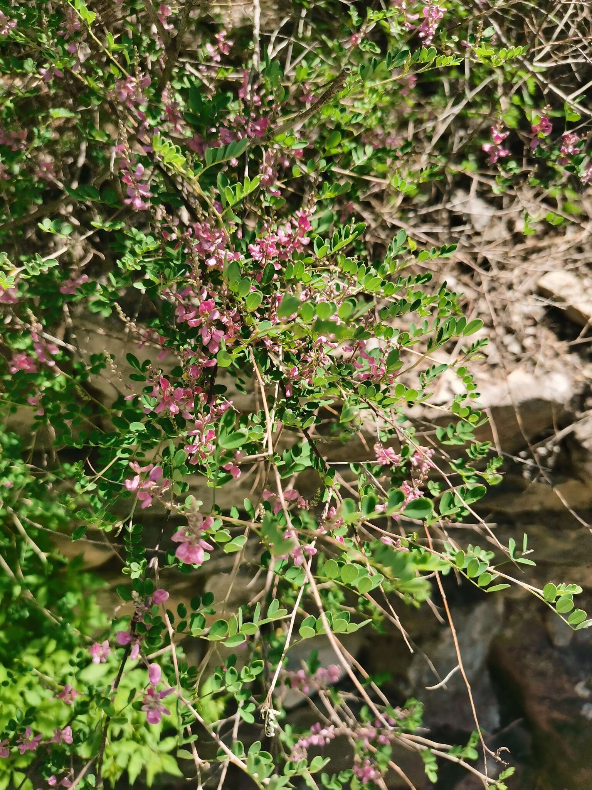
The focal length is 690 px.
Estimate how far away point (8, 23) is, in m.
0.551
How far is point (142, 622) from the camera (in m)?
0.493
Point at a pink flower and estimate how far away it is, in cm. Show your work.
Position in the image: (192, 539)
Endpoints: (185, 564), (200, 514)
Apparent span = √((200 - 185)² + (564 - 514)²) = 52 px
Physical span ≈ 3.3 cm
Distance = focal length · physical span / apparent span = 690 · 3.3 / 52 = 43.8 cm
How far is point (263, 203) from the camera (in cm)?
57.0
